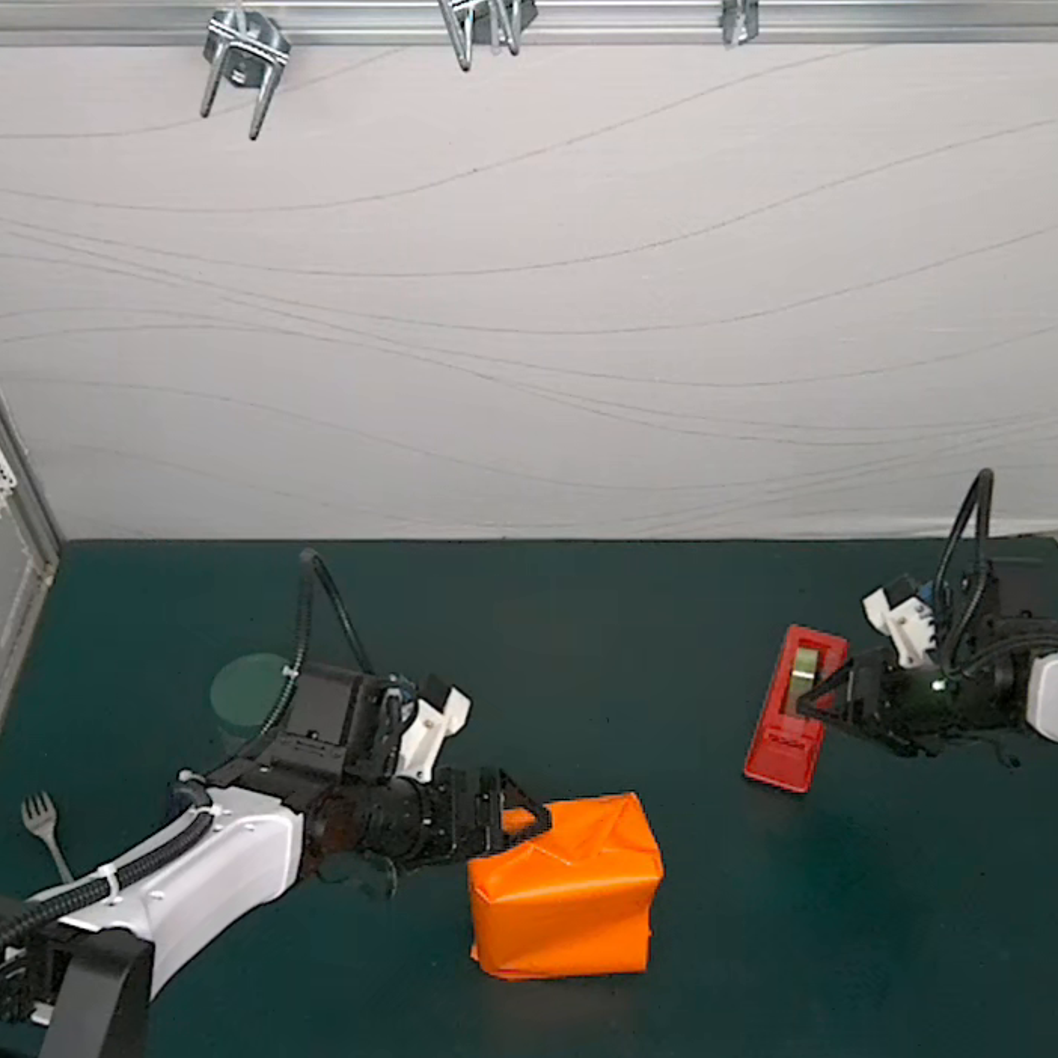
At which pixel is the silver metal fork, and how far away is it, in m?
(39, 814), 0.999 m
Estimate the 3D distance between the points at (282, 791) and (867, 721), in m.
0.484
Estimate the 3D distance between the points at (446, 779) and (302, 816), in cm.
17.2
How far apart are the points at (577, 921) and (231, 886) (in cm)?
34.8
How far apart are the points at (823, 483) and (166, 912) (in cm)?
91.9
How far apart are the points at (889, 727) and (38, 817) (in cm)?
75.3
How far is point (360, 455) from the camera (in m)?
1.193
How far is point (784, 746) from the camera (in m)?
1.000
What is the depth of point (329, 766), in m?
0.734
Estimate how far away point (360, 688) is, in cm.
75.6
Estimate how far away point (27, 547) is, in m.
1.245
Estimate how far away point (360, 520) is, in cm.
126.0
